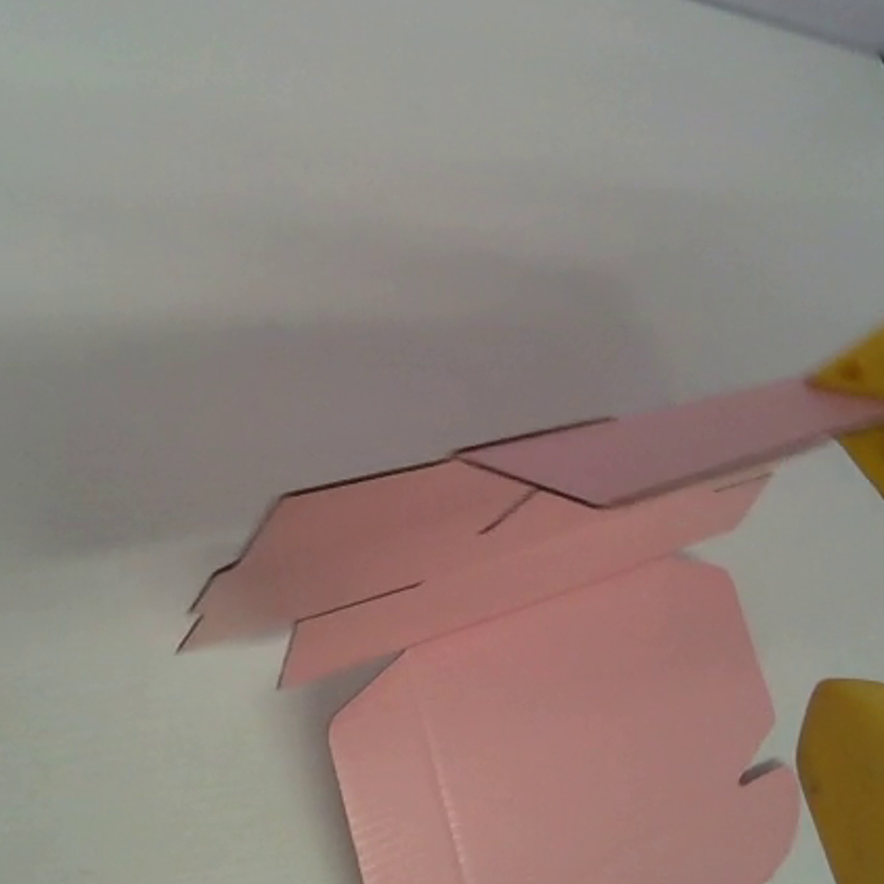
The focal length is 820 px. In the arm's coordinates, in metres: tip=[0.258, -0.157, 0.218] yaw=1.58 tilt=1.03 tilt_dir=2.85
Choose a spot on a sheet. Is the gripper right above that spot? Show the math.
Sheet: at (568, 750)
Spot straight below the gripper: (127, 802)
Gap right in the picture ≈ 0.163 m
Gap up in the picture ≈ 0.022 m
Picture right, in the arm's axes = (cos(yaw), sin(yaw)) = (cos(1.58), sin(1.58)) = (-0.009, 1.000)
Picture up, in the arm's axes = (-sin(yaw), cos(yaw)) = (-1.000, -0.009)
Move = gap right × picture right + gap up × picture up = 0.163 × (-0.009, 1.000) + 0.022 × (-1.000, -0.009) = (-0.023, 0.163) m
New position = tip + move = (0.258, -0.157) + (-0.023, 0.163) = (0.235, 0.006) m
Distance to move = √((-0.023)² + 0.163²) = 0.165 m
Lined up (within 0.02 m)? 0.165 ≥ 0.02, so no
